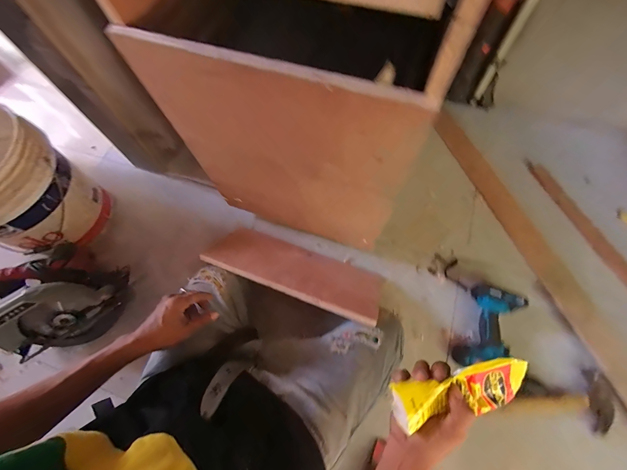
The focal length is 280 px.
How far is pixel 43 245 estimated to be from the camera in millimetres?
740

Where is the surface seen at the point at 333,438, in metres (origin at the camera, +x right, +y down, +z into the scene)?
(0.030, 0.312, 0.430)

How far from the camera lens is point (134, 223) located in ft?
3.370

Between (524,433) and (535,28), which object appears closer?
(524,433)

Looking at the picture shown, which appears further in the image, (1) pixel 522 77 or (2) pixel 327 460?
(1) pixel 522 77

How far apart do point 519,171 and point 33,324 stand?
4.615 ft

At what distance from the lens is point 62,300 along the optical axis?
2.163 feet

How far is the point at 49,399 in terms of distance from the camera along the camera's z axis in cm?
36.3

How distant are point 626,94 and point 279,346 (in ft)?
3.631

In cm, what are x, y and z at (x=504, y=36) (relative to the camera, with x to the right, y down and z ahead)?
(50.8, -52.7, 74.6)

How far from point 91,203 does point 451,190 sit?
3.295 ft

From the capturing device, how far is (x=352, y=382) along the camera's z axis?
1.632 feet

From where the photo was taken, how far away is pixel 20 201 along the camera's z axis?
0.623m

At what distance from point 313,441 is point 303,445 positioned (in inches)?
0.71

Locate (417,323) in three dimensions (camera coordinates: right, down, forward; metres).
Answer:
(0.261, 0.223, 0.709)

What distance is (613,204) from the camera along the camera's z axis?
0.794 metres

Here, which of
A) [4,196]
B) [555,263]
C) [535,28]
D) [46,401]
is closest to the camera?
[46,401]

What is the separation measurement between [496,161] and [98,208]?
1248 mm

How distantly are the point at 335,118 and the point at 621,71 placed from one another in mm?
913

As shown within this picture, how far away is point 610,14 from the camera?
706 mm

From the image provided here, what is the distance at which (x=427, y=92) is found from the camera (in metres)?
0.303

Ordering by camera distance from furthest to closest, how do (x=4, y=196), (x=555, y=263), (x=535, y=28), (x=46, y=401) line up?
1. (x=535, y=28)
2. (x=555, y=263)
3. (x=4, y=196)
4. (x=46, y=401)

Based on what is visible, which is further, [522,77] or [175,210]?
[175,210]
